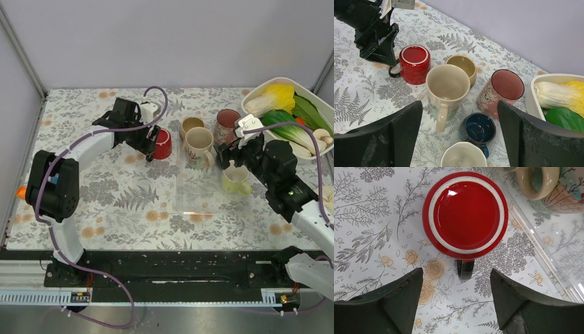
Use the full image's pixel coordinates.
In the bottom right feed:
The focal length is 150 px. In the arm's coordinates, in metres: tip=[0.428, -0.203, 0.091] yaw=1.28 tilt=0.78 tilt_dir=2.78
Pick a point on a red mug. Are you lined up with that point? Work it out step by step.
Red mug: at (465, 212)
Where the gripper would land if lowered vertically: (452, 259)
Error right in the image ~ 0.008 m
Error up in the image ~ 0.056 m
Image right, in the arm's axes = (cos(yaw), sin(yaw)) = (cos(1.28), sin(1.28)) = (0.287, 0.958)
Image up, in the arm's axes = (-sin(yaw), cos(yaw)) = (-0.958, 0.287)
Move = error right * image right + error up * image up = 0.008 * (0.287, 0.958) + 0.056 * (-0.958, 0.287) = (-0.051, 0.024) m
Target = tip + move = (0.428, -0.203) + (-0.051, 0.024) = (0.377, -0.179) m
Length of the move = sqrt((-0.051)**2 + 0.024**2) = 0.056 m
Lined up (within 0.02 m)? 0.056 >= 0.02, so no
